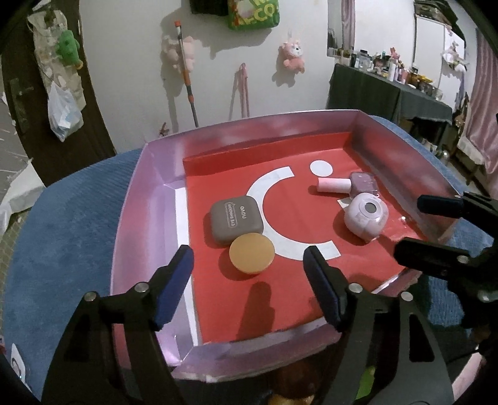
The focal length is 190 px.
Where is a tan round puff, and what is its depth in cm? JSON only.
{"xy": [251, 254], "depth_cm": 15.3}
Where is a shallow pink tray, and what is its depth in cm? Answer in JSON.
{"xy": [146, 218], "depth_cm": 16.6}
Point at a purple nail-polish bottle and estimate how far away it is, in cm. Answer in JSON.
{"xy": [358, 184], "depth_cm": 19.9}
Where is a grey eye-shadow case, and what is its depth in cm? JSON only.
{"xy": [235, 218], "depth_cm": 18.0}
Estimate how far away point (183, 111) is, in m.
1.221
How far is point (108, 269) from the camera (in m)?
0.159
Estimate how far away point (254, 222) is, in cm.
17.5
